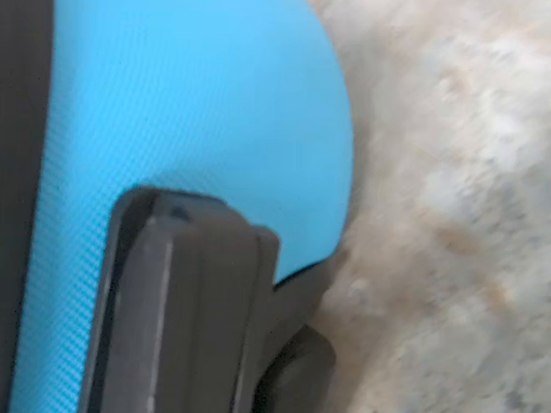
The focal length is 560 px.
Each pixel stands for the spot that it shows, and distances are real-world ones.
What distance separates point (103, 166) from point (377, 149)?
8.0cm

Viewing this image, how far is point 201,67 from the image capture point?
0.290ft

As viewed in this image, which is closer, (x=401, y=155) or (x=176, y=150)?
(x=176, y=150)

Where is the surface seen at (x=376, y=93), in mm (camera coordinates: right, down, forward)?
(21, -23, 143)

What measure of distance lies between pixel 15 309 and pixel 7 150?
0.060 ft

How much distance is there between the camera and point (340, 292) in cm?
14.2

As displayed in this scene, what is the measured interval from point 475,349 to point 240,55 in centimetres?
7.1

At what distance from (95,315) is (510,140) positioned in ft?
0.28

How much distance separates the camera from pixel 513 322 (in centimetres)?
11.5

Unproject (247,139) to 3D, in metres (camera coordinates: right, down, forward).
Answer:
(-0.005, -0.009, 0.093)

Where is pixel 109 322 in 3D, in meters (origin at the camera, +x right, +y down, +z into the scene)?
(-0.022, 0.015, 0.071)

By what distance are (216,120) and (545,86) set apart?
0.210 feet

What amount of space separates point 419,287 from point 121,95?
0.08 m

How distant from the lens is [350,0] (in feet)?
0.50

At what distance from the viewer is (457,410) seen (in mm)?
119

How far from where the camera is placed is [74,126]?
7.3cm

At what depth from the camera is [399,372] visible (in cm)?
12.8

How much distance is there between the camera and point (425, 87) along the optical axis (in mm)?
135

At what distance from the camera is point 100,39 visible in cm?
7.8
